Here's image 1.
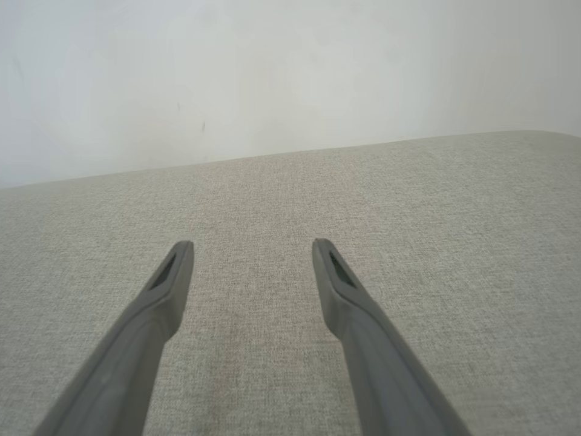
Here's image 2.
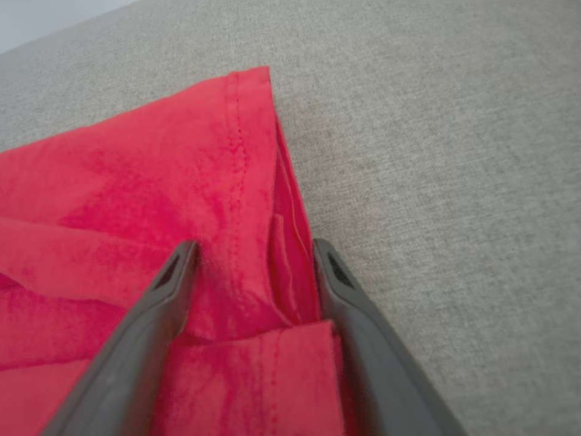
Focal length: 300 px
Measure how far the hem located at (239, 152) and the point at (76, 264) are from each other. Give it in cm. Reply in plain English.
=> Around 7.2 centimeters.
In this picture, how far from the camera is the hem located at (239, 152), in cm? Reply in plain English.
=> It's roughly 10.8 centimeters from the lens.
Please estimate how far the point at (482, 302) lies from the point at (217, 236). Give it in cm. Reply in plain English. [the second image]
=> My estimate is 8.2 centimeters.
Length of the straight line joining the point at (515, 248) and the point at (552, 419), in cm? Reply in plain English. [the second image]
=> I get 4.5 centimeters.
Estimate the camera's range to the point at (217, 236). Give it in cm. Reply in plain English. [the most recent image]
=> Looks like 9.9 centimeters.
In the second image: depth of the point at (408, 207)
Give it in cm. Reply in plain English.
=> The depth is 10.2 centimeters.
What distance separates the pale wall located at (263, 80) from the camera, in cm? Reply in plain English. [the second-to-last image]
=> It's about 46.0 centimeters away.
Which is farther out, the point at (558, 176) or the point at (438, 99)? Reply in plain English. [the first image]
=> The point at (438, 99).
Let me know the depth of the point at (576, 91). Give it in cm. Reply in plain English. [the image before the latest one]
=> Roughly 48.4 centimeters from the viewpoint.
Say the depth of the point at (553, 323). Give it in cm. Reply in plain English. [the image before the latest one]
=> I'd say 14.3 centimeters.
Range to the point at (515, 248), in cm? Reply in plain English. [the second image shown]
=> Close to 9.1 centimeters.
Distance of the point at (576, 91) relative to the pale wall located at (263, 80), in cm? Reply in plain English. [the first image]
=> approx 48.3 centimeters
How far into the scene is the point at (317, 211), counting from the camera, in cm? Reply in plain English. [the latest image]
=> 10.6 centimeters or so.
